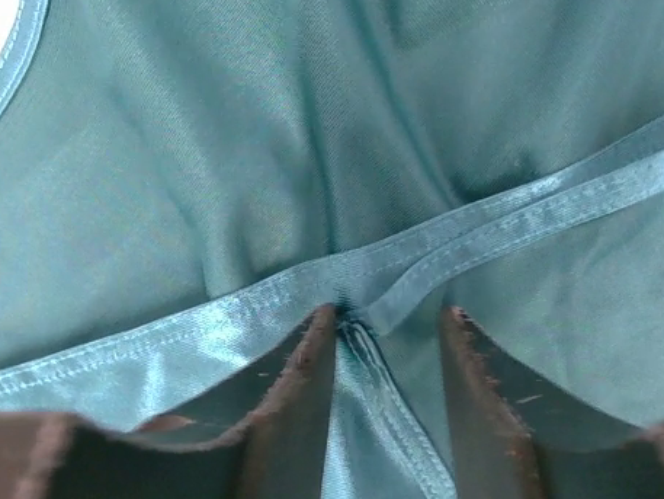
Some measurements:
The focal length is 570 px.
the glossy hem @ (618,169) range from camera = 14.6 cm.
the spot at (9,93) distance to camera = 17.7 cm.
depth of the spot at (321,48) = 16.1 cm.
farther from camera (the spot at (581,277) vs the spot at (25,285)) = The spot at (25,285).
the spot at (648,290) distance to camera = 15.9 cm.
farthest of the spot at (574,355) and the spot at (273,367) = The spot at (574,355).
